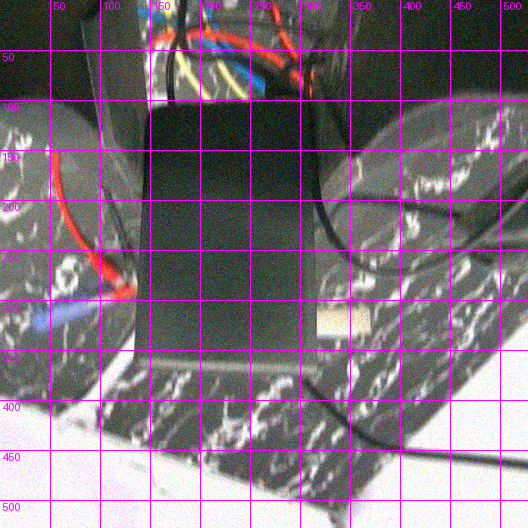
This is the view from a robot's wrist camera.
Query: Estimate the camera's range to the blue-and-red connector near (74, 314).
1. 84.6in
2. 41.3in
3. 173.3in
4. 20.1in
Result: 4
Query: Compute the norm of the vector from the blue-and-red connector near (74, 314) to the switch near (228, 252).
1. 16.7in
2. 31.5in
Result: 1
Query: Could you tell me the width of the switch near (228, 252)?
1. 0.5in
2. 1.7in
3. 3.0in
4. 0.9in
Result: 2
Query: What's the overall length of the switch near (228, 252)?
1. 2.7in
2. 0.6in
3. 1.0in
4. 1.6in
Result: 1
